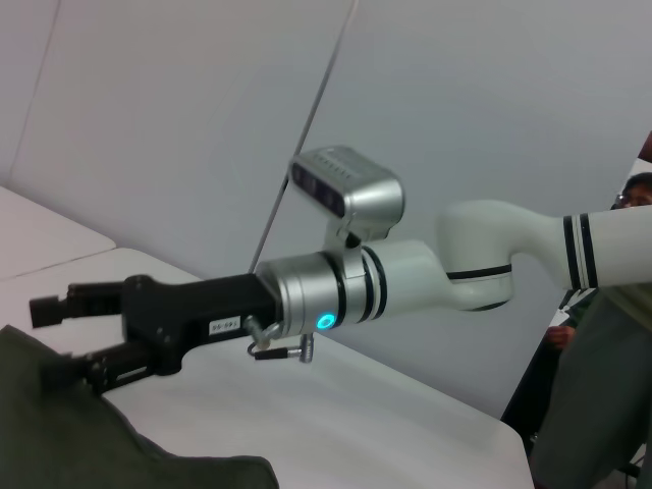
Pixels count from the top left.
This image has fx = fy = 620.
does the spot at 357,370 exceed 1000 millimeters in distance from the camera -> No
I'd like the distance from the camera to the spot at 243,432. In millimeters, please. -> 544 millimeters
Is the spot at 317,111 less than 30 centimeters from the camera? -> No
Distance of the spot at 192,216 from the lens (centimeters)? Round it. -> 86 centimeters
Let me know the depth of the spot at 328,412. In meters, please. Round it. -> 0.64 meters
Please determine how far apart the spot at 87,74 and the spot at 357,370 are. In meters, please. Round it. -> 0.54 meters
